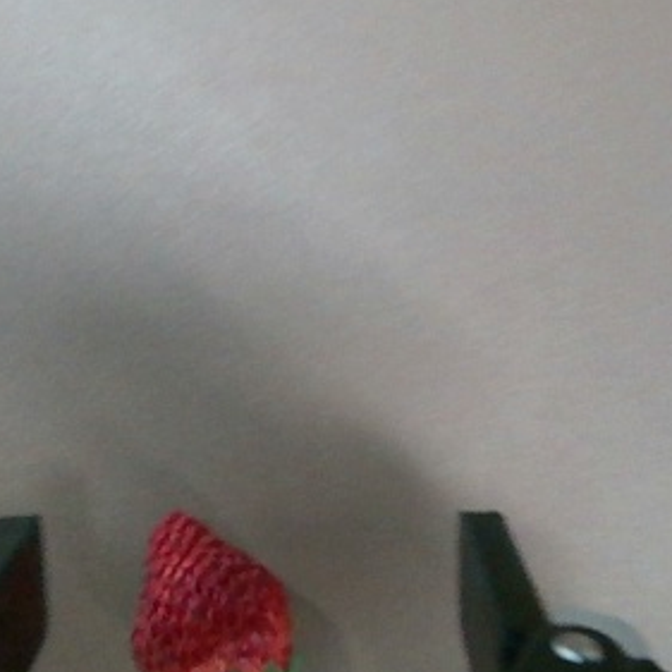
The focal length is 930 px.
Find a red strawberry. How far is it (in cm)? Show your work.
Position in the image: (214, 615)
Edge pixels: (137, 618), (290, 618)
Span in the image = 290 - 137 = 153 px
Physical span ≈ 3.0 cm
Distance from the camera = focal length · physical span / span in the image = 930 · 3.0 / 153 = 18.2 cm
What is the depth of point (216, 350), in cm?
20.7
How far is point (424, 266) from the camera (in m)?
0.20
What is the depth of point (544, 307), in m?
0.20
